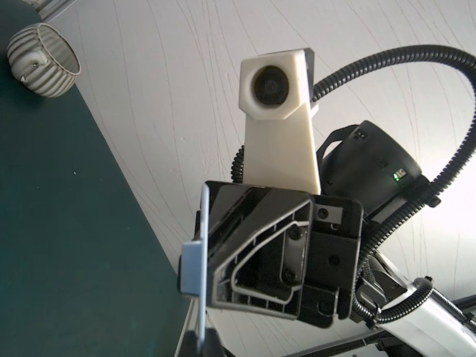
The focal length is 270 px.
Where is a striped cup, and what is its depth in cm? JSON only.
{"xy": [43, 62], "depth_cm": 40.5}
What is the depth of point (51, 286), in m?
0.338
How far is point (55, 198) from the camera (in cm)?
40.2
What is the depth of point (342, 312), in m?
0.149
